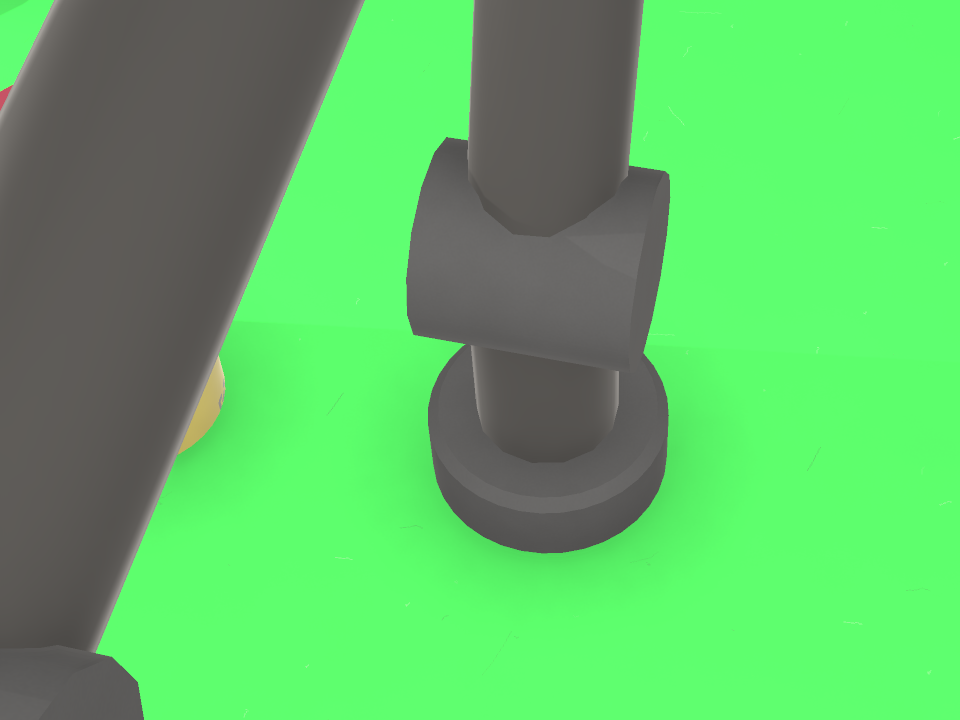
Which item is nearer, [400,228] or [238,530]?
[238,530]

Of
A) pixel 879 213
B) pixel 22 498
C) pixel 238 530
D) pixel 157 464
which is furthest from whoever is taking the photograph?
pixel 879 213

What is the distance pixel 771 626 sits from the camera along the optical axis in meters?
0.662

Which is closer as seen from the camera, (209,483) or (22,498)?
(22,498)

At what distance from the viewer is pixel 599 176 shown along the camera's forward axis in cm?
57.5

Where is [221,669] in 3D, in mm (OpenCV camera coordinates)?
(-91, 108, 664)

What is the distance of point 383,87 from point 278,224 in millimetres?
88

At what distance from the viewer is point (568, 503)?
658mm

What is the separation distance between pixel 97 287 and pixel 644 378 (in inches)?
15.85

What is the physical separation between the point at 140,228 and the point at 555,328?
0.293 metres

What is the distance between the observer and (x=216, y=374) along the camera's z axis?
2.337ft

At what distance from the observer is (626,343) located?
58.5 centimetres

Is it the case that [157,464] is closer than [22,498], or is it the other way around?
[22,498]

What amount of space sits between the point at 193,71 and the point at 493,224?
0.272m

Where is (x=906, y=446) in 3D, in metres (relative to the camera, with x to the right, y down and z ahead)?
(0.158, 0.032, 0.704)

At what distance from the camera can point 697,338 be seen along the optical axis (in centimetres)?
73.9

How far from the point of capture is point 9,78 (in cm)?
84.6

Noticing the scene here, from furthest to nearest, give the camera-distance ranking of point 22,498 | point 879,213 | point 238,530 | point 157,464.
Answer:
point 879,213, point 238,530, point 157,464, point 22,498

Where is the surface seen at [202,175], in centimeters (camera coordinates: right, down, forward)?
(-4.6, -3.1, 31.5)

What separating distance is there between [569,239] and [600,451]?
113 millimetres

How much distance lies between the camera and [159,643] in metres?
0.671

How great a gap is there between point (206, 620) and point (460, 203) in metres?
0.190

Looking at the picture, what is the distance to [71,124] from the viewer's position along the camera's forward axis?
31.1cm
